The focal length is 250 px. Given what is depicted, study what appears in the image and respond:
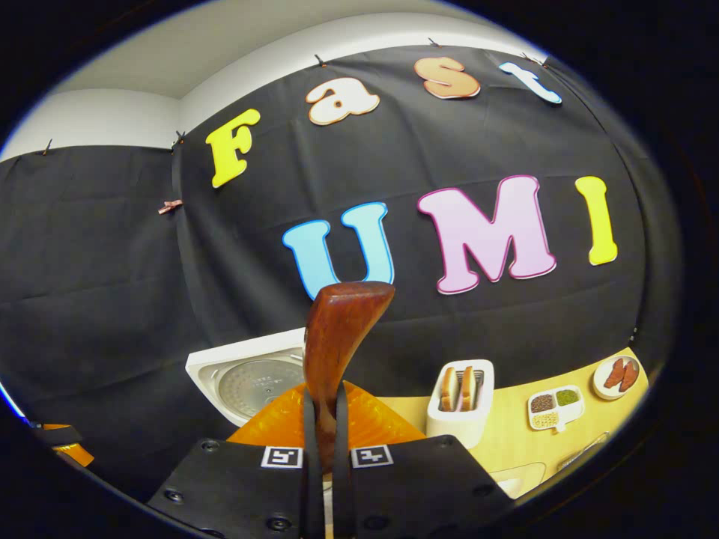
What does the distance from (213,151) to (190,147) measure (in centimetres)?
21.1

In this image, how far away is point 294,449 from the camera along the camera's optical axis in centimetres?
5.9

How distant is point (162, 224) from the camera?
79.0cm

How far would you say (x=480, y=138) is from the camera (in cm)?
54.5

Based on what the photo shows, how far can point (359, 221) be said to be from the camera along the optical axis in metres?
0.69

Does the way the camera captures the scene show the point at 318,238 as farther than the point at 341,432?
Yes

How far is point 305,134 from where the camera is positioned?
26.87 inches

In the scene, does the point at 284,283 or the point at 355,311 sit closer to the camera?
the point at 355,311

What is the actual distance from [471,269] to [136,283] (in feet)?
4.09

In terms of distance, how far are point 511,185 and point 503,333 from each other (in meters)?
0.48

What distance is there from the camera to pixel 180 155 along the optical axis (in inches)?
30.99

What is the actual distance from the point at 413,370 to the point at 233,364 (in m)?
0.58

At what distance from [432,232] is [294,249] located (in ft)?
1.35

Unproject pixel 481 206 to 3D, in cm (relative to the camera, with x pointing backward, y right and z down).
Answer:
(-58.8, 34.4, -19.7)

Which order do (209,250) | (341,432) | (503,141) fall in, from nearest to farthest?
(341,432), (503,141), (209,250)

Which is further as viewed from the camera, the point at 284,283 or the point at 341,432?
the point at 284,283

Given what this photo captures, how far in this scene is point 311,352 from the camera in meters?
0.10

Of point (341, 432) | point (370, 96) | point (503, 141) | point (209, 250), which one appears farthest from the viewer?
point (209, 250)

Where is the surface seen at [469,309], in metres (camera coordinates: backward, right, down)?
(-0.640, 0.325, 0.127)

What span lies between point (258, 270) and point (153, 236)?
0.59 metres

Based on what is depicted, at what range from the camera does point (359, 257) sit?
0.70 meters

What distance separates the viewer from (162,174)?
2.665 feet

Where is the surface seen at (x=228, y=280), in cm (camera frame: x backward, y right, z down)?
(-74.3, -45.2, 4.1)
